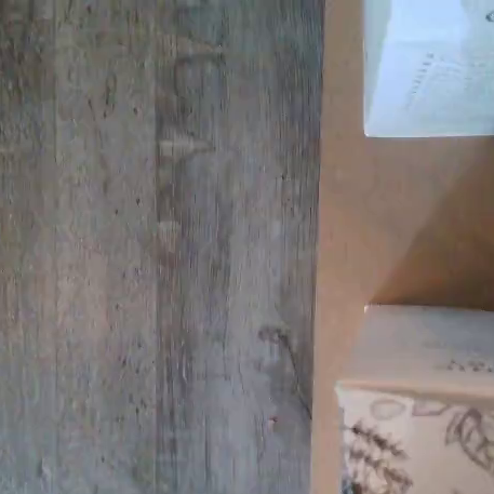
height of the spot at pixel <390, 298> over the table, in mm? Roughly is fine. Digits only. 0
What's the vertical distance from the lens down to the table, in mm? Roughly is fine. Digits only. 288
